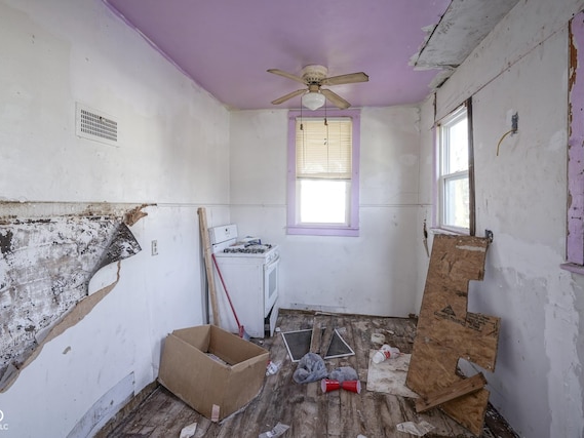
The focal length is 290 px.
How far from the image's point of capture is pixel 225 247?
3324mm

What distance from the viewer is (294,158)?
371cm

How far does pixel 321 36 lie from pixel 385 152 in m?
1.85

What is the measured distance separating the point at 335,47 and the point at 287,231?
2.19 m

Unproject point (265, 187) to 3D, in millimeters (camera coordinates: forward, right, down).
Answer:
(3790, -357, -420)

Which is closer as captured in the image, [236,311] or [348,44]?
[348,44]

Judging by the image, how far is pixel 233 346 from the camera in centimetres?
240

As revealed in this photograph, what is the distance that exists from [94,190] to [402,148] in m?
3.23

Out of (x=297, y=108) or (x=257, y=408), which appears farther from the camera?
(x=297, y=108)

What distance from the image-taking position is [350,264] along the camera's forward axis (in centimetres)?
368

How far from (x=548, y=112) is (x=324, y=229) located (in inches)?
97.3

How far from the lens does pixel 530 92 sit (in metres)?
1.64

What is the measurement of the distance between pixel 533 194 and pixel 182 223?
2609mm

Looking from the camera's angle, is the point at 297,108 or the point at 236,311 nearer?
the point at 236,311

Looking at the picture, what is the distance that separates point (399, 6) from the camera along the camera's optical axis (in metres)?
1.78

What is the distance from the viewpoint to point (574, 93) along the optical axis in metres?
1.34

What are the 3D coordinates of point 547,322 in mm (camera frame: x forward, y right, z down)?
(1533, 1352, 550)

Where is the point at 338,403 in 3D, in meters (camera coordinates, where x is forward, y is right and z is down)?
(2.10, 0.34, 1.35)

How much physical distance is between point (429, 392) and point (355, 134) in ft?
9.10

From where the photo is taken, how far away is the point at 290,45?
2.19m

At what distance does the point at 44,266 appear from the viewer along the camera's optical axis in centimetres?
140

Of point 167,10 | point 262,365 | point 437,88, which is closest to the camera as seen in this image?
point 167,10

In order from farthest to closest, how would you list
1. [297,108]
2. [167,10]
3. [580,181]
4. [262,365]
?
[297,108] → [262,365] → [167,10] → [580,181]
